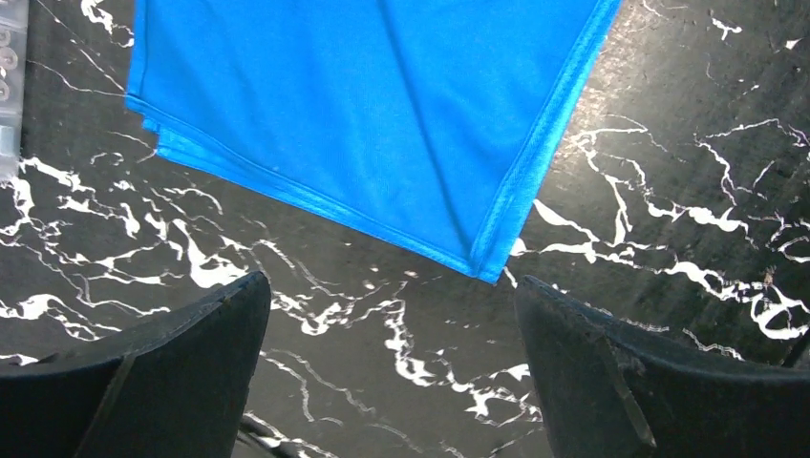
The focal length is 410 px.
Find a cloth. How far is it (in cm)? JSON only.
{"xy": [378, 109], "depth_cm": 23.9}
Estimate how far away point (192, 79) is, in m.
0.241
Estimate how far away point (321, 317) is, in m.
0.274
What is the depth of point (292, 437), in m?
0.297
